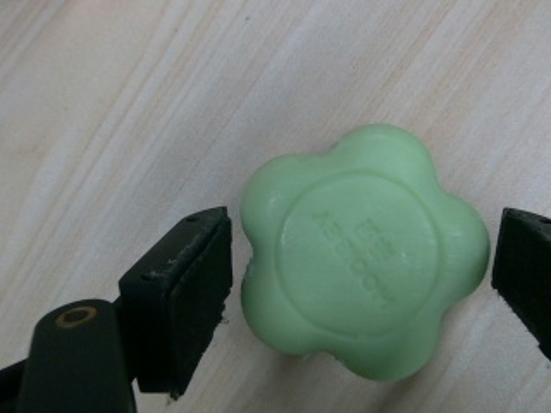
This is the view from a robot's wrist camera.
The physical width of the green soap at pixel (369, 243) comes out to 2.2 inches.
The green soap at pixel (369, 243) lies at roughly 3.4 inches from the camera.
